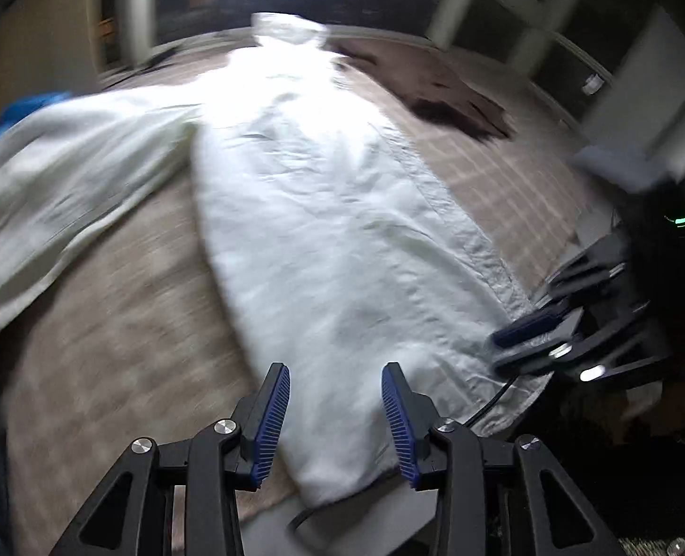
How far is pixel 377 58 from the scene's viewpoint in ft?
1.31

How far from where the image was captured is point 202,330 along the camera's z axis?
169 mm

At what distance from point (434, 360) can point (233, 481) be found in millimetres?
147

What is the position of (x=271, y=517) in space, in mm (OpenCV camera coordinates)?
(-40, 138, 123)

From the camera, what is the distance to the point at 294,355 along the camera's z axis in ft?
0.53

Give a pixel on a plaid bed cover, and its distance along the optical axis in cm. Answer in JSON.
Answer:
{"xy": [105, 314], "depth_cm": 15.6}

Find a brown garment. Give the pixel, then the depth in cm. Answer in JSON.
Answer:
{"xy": [450, 102], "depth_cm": 36.4}

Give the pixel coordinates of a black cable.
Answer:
(492, 402)

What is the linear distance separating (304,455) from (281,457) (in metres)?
0.02

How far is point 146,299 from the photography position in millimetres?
169

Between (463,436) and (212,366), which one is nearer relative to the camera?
(463,436)

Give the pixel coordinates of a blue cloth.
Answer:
(30, 110)

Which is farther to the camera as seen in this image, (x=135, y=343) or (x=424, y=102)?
(x=424, y=102)

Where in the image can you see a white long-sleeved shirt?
(341, 220)

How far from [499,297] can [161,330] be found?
10.11 inches

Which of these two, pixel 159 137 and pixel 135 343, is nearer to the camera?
pixel 135 343

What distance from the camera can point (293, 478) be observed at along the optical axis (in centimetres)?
13.1

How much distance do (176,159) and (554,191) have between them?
20.37 inches

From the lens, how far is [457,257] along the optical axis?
225 mm

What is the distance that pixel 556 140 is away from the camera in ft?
1.72

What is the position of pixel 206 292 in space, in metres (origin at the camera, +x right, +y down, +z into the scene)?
(-0.091, 0.009, 0.181)

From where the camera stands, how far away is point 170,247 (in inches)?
7.49
